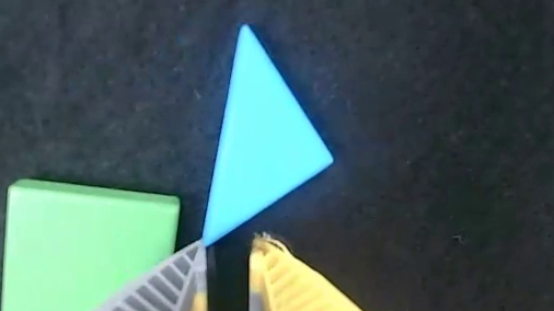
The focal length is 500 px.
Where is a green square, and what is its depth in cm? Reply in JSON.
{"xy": [83, 256], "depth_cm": 10.9}
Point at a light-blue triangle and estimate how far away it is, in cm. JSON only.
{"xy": [258, 131], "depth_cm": 10.5}
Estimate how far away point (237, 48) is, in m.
0.107
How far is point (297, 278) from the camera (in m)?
0.105
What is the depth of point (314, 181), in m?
0.117
